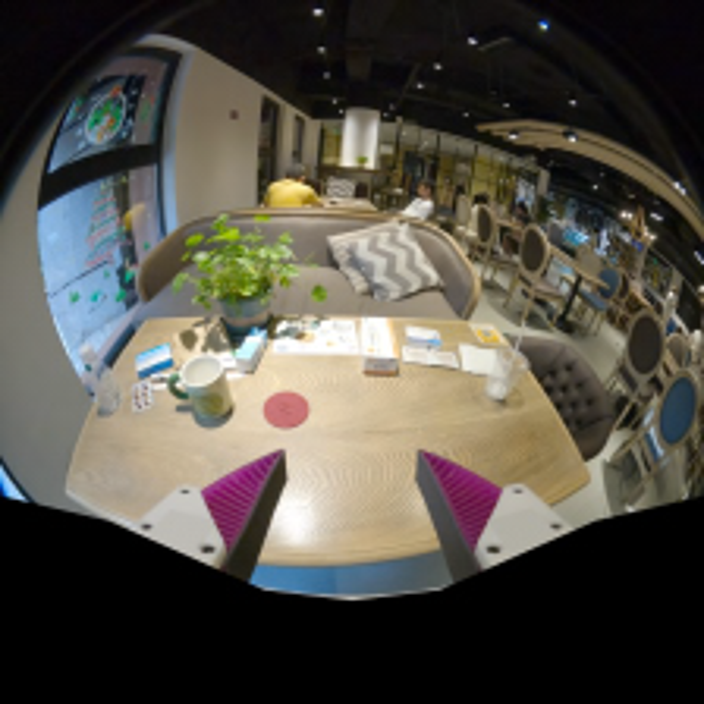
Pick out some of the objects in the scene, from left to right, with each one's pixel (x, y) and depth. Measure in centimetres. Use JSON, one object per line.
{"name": "playing card", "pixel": [143, 397], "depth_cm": 47.4}
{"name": "blue and white box", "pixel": [158, 359], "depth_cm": 53.5}
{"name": "white mug", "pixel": [205, 388], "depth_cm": 41.4}
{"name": "potted green plant", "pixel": [237, 271], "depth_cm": 55.5}
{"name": "blue and white box", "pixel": [253, 347], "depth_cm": 58.4}
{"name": "red round coaster", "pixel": [287, 410], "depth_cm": 50.8}
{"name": "gray sofa", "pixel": [309, 227], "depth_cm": 145.7}
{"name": "white paper sheet", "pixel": [331, 337], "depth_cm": 70.4}
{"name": "chevron throw pillow", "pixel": [337, 187], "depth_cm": 344.3}
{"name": "chevron throw pillow", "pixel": [341, 243], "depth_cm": 145.3}
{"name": "chevron throw pillow", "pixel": [394, 265], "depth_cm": 134.8}
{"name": "white paper sheet", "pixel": [473, 359], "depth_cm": 68.4}
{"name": "clear plastic cup", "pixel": [510, 366], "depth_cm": 52.4}
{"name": "potted green plant", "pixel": [542, 209], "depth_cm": 456.9}

